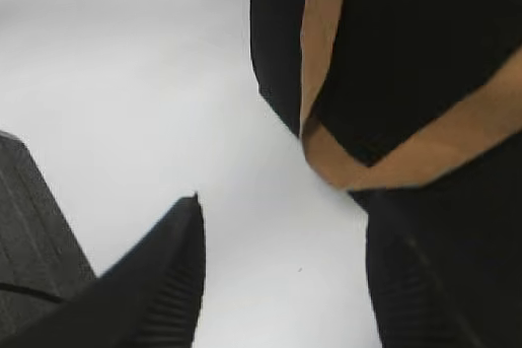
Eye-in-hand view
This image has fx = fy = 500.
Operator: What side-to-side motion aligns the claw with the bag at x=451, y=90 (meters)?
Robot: Right: 0.078 m.
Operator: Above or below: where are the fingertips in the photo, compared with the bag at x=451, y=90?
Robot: Below.
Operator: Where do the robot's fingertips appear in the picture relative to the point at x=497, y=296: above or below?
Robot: Above.
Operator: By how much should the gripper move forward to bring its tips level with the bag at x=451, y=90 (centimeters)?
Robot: ~11.5 cm.
